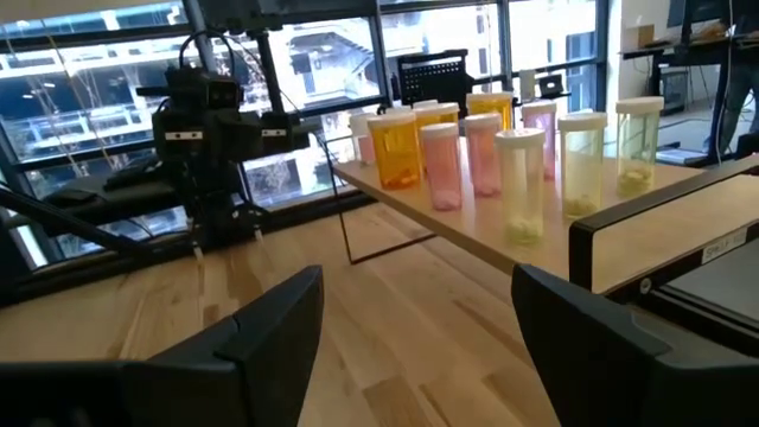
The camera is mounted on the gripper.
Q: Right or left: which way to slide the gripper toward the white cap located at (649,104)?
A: right
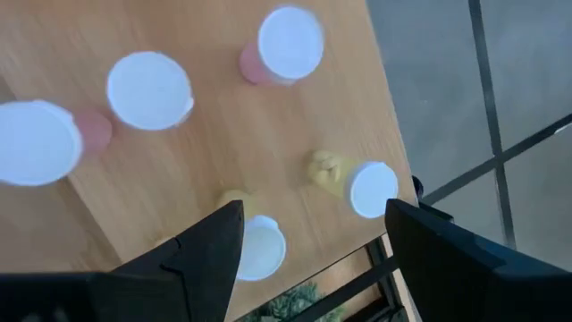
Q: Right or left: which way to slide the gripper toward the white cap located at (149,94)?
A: left
